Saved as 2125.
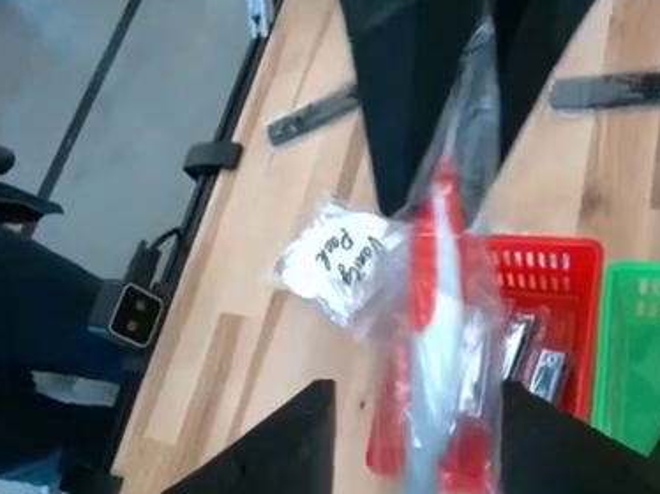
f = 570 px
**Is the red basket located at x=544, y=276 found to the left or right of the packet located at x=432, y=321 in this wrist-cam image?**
right

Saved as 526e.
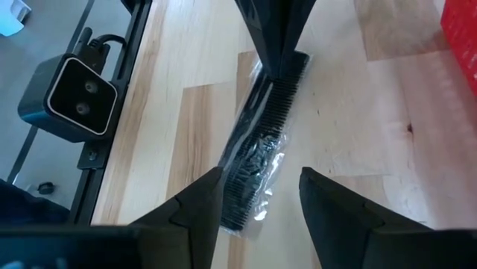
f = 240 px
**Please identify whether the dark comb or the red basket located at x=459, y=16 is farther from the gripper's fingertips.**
red basket

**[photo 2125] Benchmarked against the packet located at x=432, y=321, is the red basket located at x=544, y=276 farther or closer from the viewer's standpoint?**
farther

